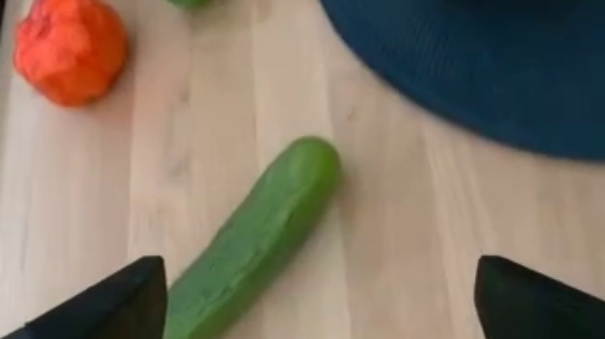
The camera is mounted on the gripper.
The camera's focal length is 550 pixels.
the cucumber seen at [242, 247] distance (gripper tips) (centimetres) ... 15.6
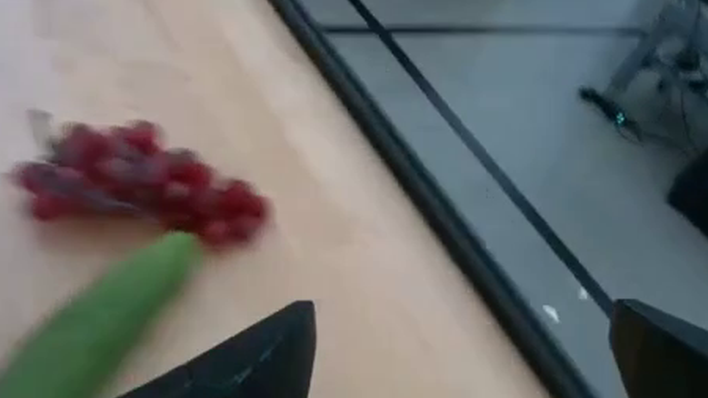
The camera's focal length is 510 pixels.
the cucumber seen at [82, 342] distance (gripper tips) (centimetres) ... 20.5
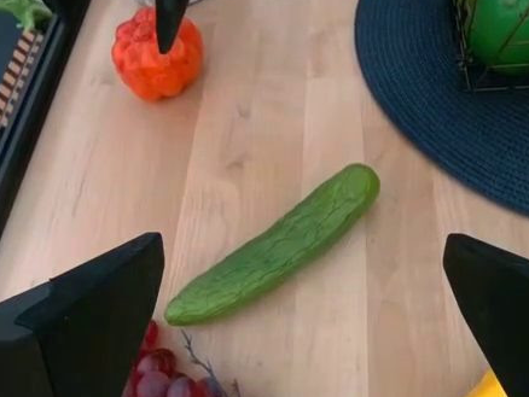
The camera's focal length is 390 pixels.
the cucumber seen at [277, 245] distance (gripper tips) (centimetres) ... 13.7
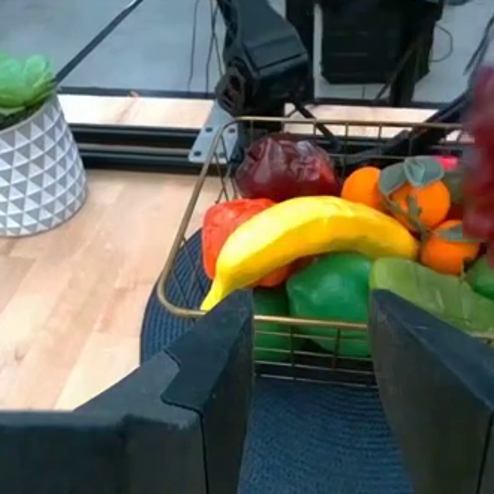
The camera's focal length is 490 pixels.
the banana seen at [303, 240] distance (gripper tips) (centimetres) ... 18.3
